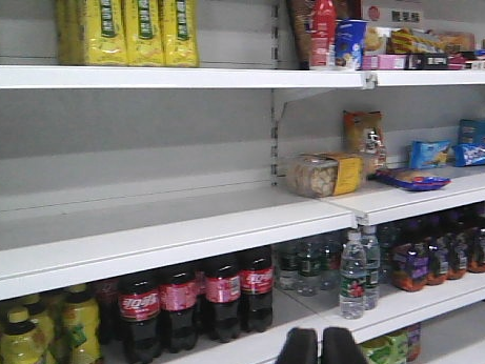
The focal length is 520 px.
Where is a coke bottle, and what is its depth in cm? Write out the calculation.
Position in the image: (137, 288)
Opposite edges: (121, 320), (156, 316)
Apparent size = √((156 - 121)² + (320 - 316)²) = 35 px
Physical size ≈ 6.7 cm
Depth = focal length · physical size / apparent size = 520 · 6.7 / 35 = 99.5 cm
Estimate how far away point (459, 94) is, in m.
1.74
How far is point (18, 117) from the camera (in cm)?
102.0
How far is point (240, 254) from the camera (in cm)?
117.6
